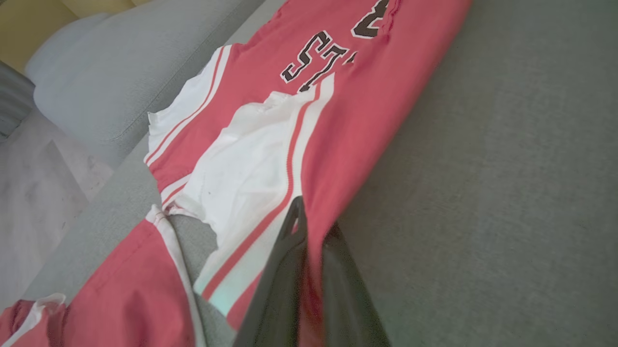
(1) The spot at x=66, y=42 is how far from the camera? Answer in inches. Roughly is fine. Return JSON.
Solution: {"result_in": 46}
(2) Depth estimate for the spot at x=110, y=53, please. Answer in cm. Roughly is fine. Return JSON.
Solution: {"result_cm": 57}
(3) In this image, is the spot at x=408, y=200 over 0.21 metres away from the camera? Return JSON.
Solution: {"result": false}
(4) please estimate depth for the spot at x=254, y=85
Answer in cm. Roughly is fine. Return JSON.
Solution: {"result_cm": 22}
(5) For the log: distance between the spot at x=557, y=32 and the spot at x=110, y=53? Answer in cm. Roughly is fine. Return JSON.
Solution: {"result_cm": 83}
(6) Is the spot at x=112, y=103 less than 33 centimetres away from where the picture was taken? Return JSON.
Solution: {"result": false}
